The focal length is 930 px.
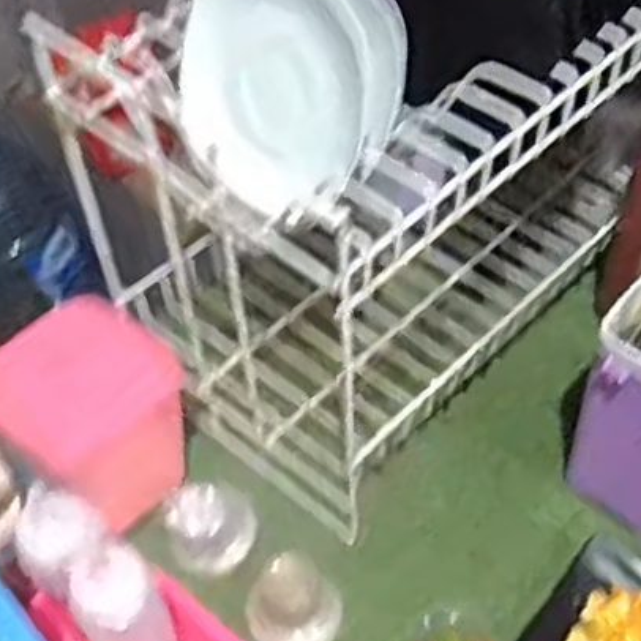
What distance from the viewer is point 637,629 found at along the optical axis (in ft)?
1.951

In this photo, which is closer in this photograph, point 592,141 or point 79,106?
point 79,106

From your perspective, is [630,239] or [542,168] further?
[542,168]

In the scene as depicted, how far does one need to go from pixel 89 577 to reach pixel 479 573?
301 millimetres

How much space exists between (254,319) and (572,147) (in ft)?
1.094

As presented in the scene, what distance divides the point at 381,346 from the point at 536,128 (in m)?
0.252

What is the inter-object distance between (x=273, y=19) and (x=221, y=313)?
0.268 meters

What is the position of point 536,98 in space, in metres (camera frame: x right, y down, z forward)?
(0.123, -0.125, 0.543)

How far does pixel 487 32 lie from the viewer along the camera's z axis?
57.3 cm

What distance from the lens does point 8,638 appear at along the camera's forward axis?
1.638 ft

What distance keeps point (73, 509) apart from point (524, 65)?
363 mm

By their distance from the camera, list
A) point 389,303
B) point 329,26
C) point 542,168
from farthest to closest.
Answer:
point 542,168 → point 389,303 → point 329,26

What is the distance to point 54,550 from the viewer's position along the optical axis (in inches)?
20.55

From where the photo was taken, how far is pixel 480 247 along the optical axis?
803mm

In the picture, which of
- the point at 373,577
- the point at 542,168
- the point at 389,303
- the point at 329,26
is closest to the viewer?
the point at 329,26

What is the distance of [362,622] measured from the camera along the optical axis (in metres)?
0.653

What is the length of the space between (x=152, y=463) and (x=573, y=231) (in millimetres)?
403

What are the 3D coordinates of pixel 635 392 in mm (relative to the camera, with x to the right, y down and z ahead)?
(200, 46, 588)

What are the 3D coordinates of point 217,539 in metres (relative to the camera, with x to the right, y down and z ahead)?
(-0.073, 0.154, 0.649)

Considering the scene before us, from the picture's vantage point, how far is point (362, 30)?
0.501 metres

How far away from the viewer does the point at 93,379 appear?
673 mm

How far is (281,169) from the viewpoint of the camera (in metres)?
0.573

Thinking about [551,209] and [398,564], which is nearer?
[398,564]
